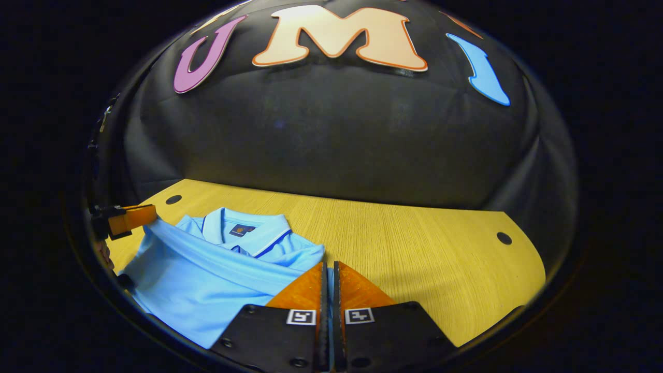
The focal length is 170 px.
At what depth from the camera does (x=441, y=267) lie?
0.173 m

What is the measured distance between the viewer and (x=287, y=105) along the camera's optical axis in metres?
0.271

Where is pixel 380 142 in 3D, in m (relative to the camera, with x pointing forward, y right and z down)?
(0.293, 0.094, -0.106)

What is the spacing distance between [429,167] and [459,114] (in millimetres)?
159

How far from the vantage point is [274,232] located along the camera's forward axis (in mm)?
239

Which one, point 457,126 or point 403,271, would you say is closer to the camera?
point 403,271

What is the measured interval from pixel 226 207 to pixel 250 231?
132 mm

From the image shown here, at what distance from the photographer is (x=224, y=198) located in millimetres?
348

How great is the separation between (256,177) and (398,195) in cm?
33.1

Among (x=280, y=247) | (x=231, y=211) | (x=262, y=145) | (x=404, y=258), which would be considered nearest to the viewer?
(x=404, y=258)

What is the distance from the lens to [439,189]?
1.060ft

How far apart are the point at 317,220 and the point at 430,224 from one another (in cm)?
22.1

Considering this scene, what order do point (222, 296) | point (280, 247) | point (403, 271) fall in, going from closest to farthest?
point (222, 296) < point (403, 271) < point (280, 247)

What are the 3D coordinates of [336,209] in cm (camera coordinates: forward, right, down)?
(32.5, 0.9, 4.2)

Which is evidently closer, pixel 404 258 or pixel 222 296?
pixel 222 296

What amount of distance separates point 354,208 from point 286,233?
15.0 centimetres

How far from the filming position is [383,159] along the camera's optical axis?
30.9 cm

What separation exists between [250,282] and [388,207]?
0.984 ft

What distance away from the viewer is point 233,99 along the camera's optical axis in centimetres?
26.0

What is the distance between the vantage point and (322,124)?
0.288m

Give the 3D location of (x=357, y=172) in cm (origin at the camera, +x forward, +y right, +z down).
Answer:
(33.0, 5.2, -4.2)

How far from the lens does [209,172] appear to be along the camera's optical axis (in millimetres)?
363

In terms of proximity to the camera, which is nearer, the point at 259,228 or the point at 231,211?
the point at 259,228
